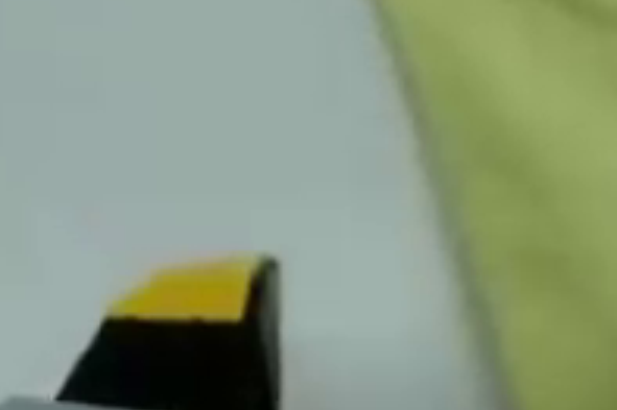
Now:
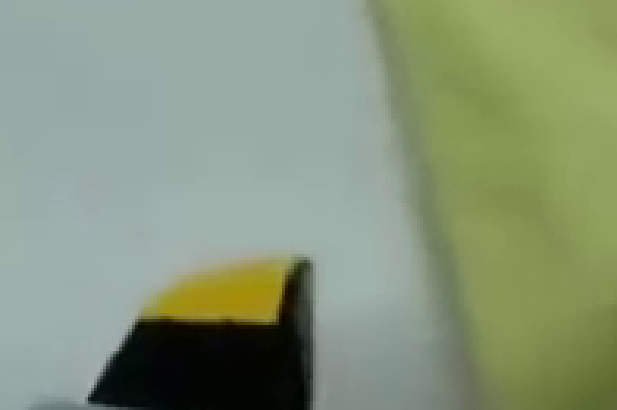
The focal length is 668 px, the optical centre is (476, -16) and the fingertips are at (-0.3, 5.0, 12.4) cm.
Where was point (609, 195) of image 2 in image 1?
out of view
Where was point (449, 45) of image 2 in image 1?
[474, 105]
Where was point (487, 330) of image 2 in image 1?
[530, 393]
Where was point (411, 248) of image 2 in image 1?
[451, 314]
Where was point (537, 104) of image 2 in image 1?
[565, 164]
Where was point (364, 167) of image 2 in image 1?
[396, 224]
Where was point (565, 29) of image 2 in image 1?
[591, 88]
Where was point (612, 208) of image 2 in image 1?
out of view
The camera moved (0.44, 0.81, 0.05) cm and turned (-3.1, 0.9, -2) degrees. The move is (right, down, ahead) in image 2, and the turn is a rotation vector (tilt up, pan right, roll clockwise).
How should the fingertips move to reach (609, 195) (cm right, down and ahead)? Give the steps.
In image 1: out of view, so can't triangulate
Depth by eye ≈ 16.0 cm
Right of the camera ≈ 3.4 cm
Down from the camera ≈ 5.3 cm
From the fingertips = (right, down, depth) - fingertips = (3.4, 5.3, 16.0) - (-0.3, 5.0, 12.4) = (3.7, 0.3, 3.6) cm
Would closing now pinch that exact spot? no
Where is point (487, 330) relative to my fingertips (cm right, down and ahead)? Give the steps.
In image 1: (530, 393)
Lens distortion: too large to triangulate
Depth by eye ≈ 13.1 cm
Right of the camera ≈ 0.2 cm
Down from the camera ≈ 7.5 cm
From the fingertips = (right, down, depth) - fingertips = (0.2, 7.5, 13.1) - (-0.3, 5.0, 12.4) = (0.5, 2.5, 0.7) cm
Would closing now pinch that exact spot? no
